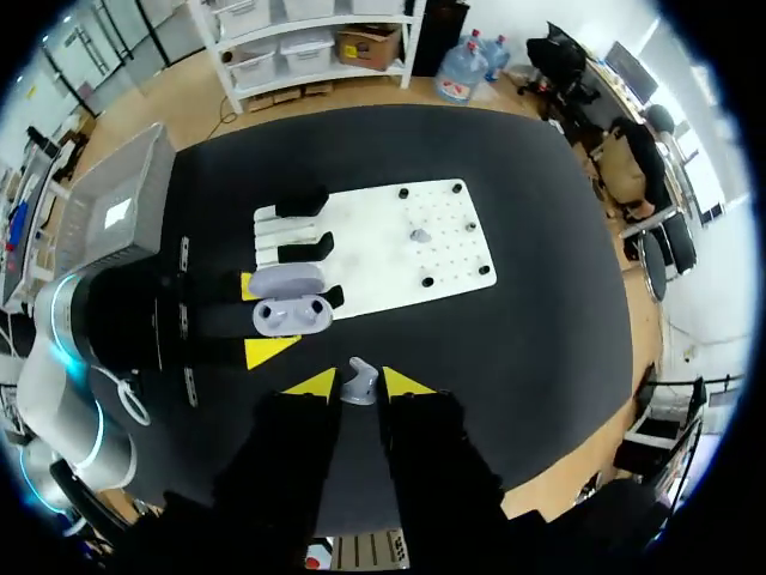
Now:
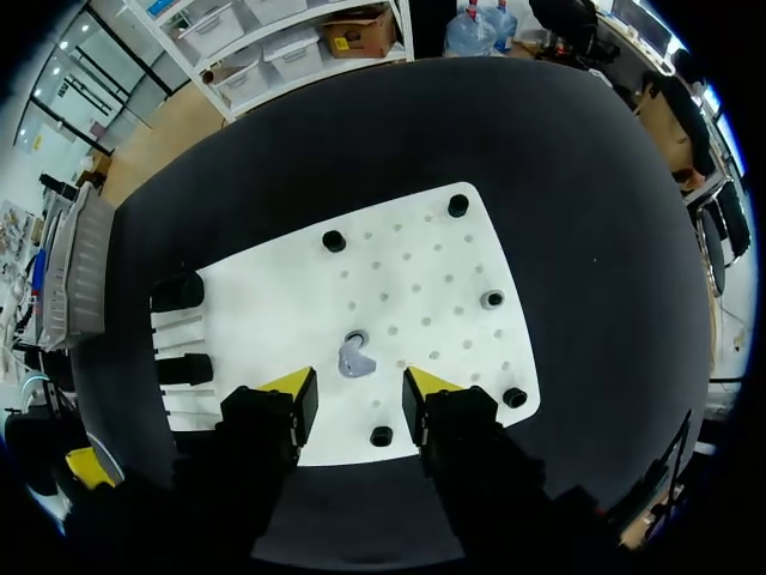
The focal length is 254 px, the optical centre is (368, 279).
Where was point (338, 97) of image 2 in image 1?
[394, 120]
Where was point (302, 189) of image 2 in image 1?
[379, 168]
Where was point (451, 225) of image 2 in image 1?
[454, 198]
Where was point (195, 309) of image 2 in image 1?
[309, 219]
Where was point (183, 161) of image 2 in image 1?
[272, 128]
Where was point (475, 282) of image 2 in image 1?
[464, 221]
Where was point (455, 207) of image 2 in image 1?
[456, 189]
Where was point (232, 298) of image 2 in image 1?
[340, 215]
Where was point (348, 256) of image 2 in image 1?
[409, 202]
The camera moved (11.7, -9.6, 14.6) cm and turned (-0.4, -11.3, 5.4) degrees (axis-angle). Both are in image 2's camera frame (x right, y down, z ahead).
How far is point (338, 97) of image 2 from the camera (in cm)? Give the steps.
Same point in image 1: (394, 120)
Lens distortion: too large to triangulate
Estimated depth ≈ 19.9 cm
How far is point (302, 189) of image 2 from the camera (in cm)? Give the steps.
Same point in image 1: (379, 168)
Lens distortion: too large to triangulate
Estimated depth ≈ 18.0 cm
